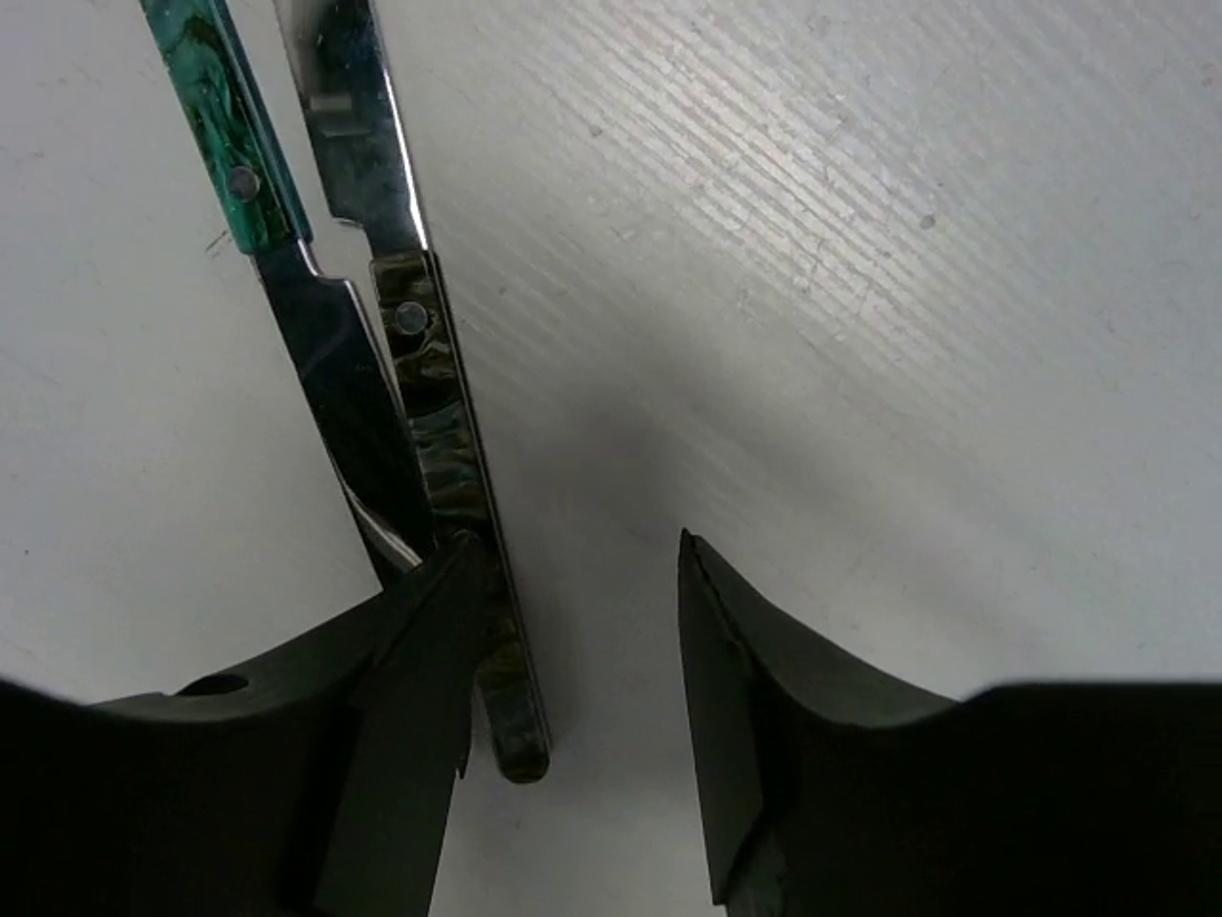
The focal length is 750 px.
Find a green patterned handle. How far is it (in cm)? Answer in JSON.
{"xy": [193, 29], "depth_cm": 13.5}
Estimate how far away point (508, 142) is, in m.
0.141
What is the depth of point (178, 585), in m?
0.167
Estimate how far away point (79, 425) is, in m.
0.159
